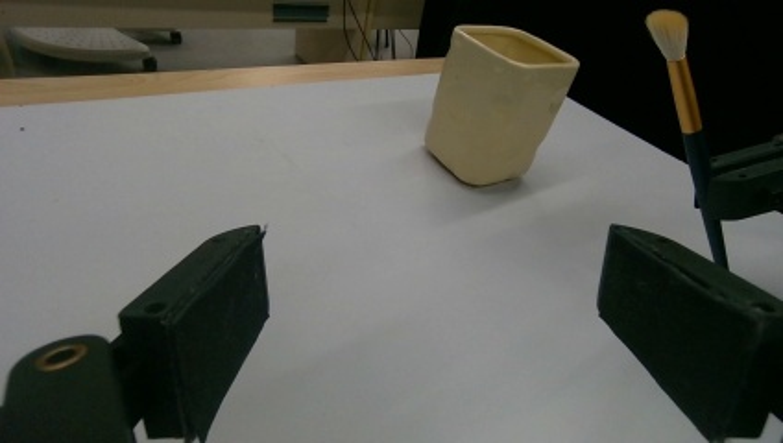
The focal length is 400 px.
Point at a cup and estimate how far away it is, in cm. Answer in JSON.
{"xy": [506, 76], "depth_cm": 27.1}
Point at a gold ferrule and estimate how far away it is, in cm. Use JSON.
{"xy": [684, 91], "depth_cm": 16.5}
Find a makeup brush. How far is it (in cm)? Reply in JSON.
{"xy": [667, 23], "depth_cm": 15.3}
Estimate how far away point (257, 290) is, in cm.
9.0
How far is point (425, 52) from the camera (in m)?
1.473
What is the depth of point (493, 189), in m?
0.345
